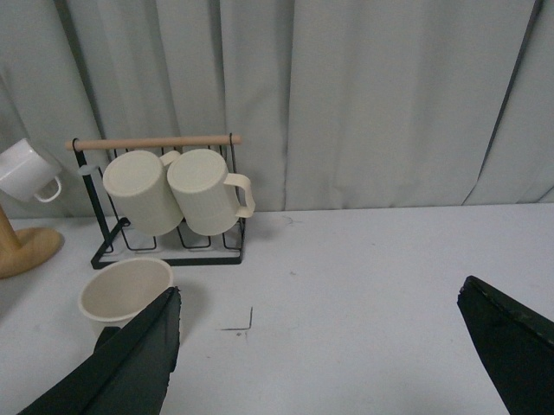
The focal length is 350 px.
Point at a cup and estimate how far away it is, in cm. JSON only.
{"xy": [201, 181], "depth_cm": 41.7}
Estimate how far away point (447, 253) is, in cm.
52.5
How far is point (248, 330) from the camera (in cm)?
40.9
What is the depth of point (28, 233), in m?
0.576
